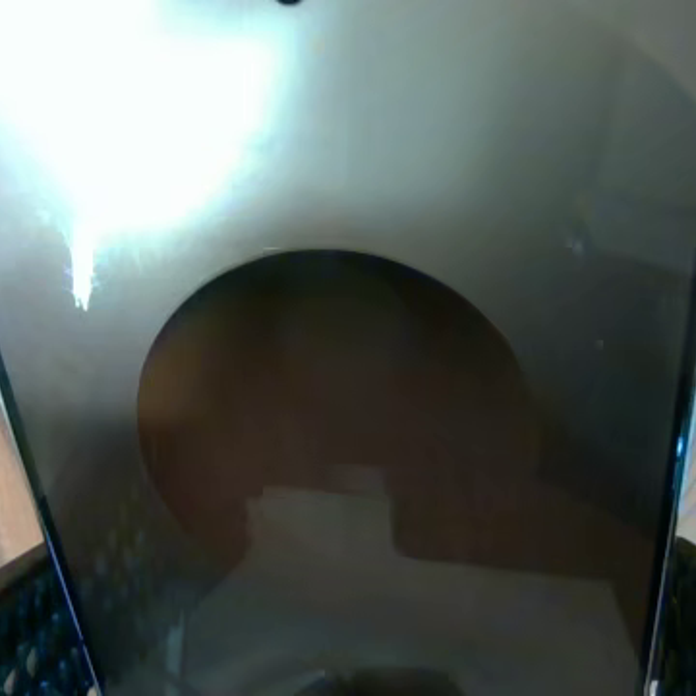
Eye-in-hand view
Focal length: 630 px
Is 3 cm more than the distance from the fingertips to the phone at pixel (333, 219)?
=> nope
